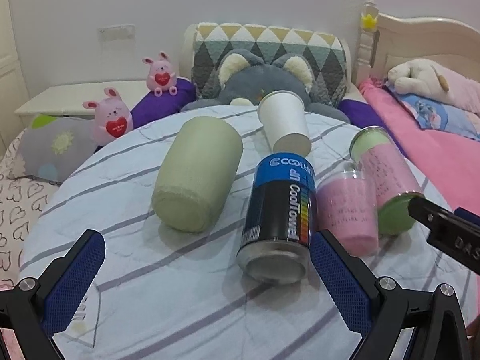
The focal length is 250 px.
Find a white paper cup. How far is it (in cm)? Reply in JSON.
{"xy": [285, 127], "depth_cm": 29.4}
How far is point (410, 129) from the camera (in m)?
0.664
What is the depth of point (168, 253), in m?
0.212
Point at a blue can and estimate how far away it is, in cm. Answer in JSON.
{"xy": [277, 217], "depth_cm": 17.3}
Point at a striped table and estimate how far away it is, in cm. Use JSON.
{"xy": [195, 329], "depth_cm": 15.5}
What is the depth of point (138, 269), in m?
0.198
